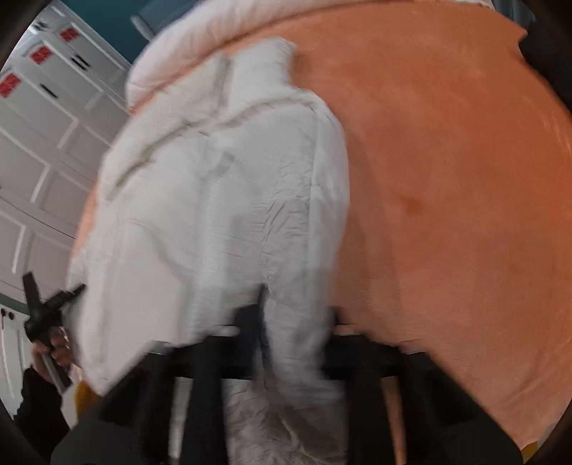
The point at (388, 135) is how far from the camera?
6.2 inches

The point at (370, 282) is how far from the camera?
4.9 inches

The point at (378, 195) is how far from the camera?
5.6 inches

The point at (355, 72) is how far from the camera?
8.2 inches

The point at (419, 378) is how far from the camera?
1.9 inches

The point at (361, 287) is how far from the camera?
4.9 inches

